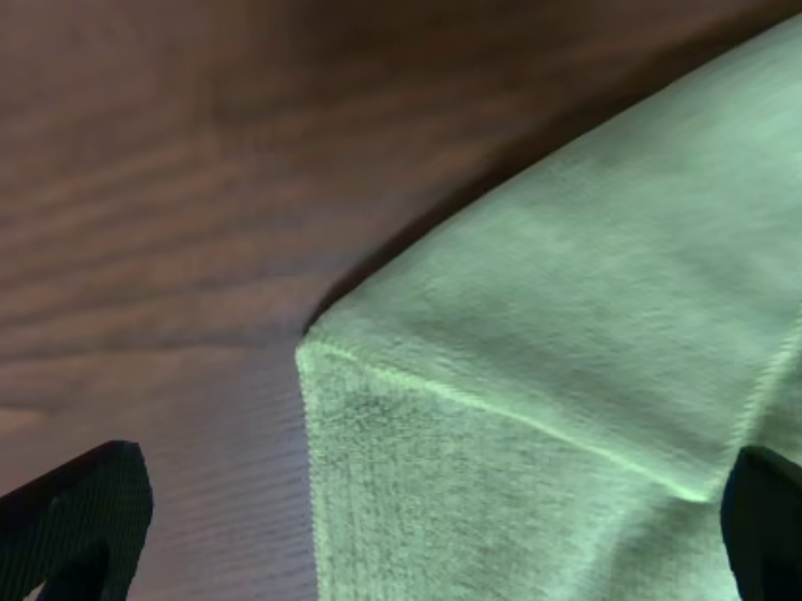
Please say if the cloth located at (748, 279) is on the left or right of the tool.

right

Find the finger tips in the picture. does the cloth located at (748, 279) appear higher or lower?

higher

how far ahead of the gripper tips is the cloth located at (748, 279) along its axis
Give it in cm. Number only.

9.1

